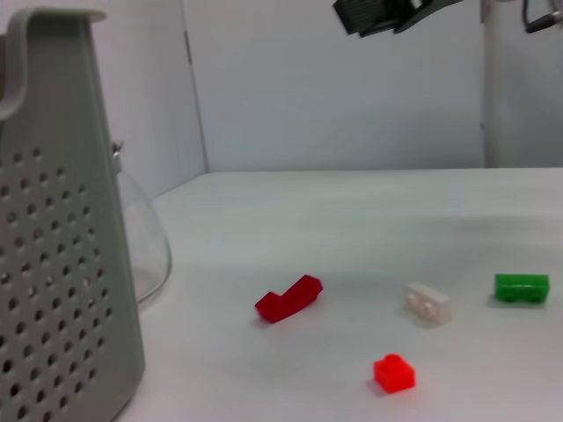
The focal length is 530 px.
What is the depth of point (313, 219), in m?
0.55
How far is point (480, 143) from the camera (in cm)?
70.2
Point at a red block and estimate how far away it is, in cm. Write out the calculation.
Position in the image: (393, 374)
Endpoints: (382, 387), (406, 362)
Apparent span = sqrt((406 - 382)^2 + (387 - 362)^2) = 35 px
Real span ≈ 1.8 cm
Distance from the camera = focal length * real span / apparent span = 530 * 1.8 / 35 = 27.3 cm
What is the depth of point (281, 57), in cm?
74.0
